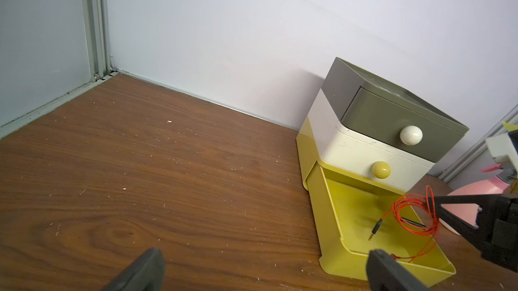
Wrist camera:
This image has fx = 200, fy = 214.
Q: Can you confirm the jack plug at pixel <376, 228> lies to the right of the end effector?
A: Yes
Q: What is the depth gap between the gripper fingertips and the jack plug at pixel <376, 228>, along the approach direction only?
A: 185 mm
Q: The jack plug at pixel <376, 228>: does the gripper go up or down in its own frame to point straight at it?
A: Down
